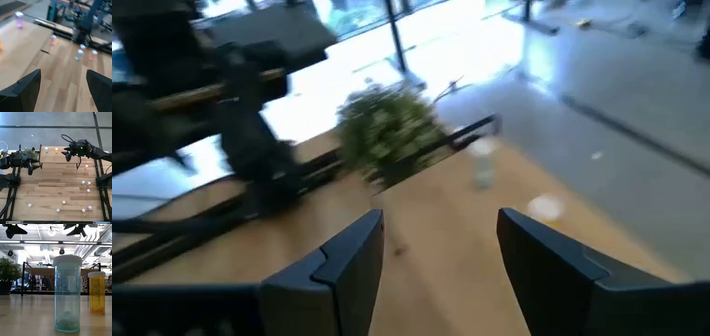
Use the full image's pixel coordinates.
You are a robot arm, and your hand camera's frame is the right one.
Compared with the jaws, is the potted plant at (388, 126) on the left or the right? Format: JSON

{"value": "left"}

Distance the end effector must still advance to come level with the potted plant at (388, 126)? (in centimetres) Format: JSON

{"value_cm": 34.4}

